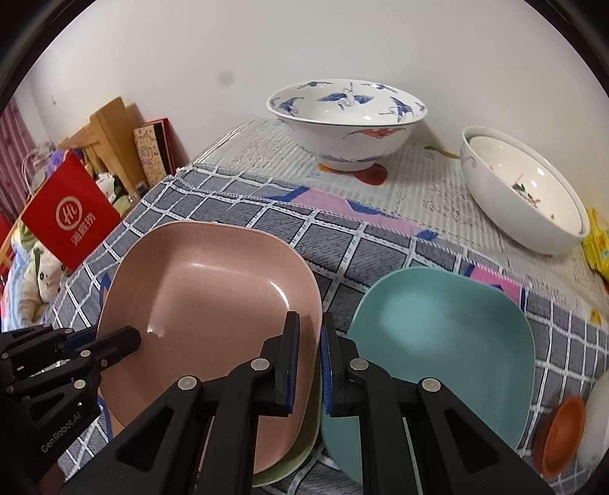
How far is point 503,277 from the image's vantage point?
0.152 meters

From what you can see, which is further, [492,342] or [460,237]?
[460,237]

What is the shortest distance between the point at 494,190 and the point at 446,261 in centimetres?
8.4

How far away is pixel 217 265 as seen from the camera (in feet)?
0.505

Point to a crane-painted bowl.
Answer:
(346, 122)

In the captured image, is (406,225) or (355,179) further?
(355,179)

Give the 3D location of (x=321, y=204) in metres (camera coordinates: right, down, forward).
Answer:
(0.010, -0.050, 0.208)

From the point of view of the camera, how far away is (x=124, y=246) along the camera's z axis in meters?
0.204

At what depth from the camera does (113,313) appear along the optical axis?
0.115 metres

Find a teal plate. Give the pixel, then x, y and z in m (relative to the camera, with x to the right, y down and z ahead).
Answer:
[449,342], at (0.100, 0.059, 0.138)

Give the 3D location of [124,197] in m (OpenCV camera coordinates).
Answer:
(-0.694, -0.235, 0.657)

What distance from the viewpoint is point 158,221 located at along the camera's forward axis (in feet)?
0.735

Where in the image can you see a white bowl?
(529, 198)

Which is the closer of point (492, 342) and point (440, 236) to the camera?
point (492, 342)

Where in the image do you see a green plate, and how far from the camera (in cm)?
[300, 453], 8.3 cm

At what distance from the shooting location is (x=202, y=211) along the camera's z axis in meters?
0.221

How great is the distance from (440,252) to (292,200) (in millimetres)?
137

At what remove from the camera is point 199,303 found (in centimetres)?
14.5

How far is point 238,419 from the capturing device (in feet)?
0.164

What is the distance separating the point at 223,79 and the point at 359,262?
0.435 meters

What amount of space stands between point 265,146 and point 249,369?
305 mm
